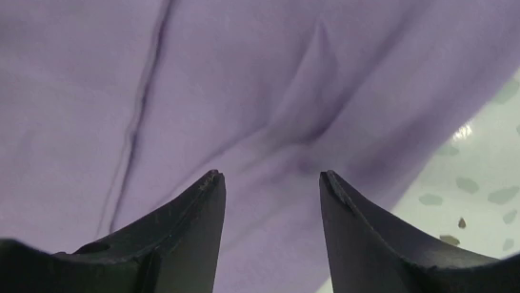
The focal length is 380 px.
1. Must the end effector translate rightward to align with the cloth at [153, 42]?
no
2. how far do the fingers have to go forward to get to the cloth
7 cm in the pointing direction.
